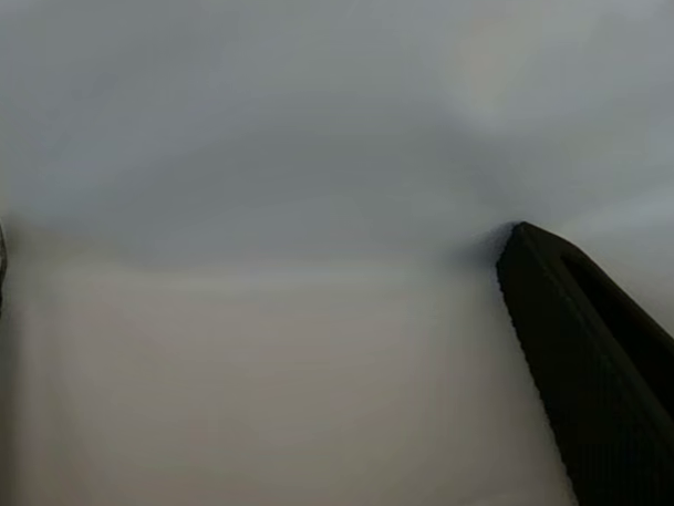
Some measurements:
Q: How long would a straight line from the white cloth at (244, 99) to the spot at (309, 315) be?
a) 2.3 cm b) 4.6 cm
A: b
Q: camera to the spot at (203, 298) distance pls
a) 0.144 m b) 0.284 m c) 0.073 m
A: a
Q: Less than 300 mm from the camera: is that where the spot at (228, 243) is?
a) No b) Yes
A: b
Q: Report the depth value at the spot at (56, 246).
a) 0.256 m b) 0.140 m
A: b
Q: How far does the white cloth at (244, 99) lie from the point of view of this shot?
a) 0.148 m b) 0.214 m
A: a
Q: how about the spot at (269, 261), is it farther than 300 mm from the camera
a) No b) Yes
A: a
